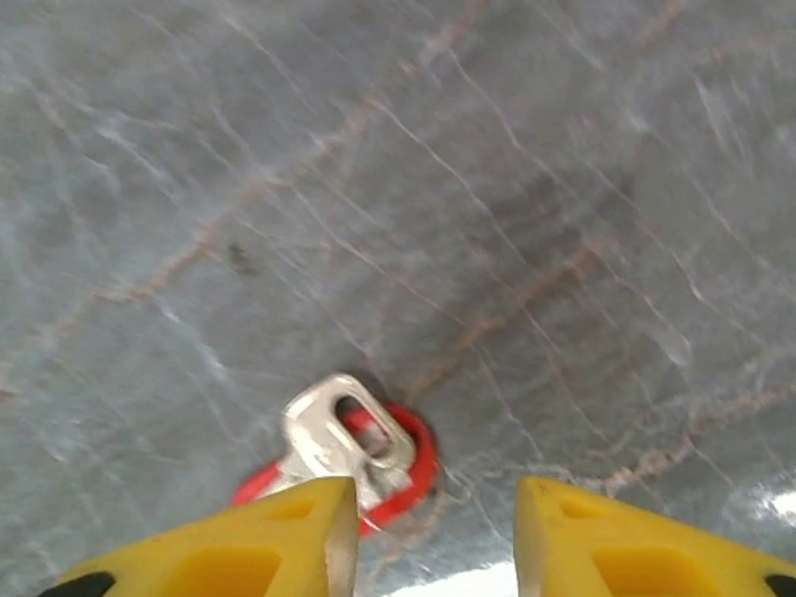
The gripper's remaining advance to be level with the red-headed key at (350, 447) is 2.9 cm.
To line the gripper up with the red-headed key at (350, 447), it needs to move 1.7 cm left.
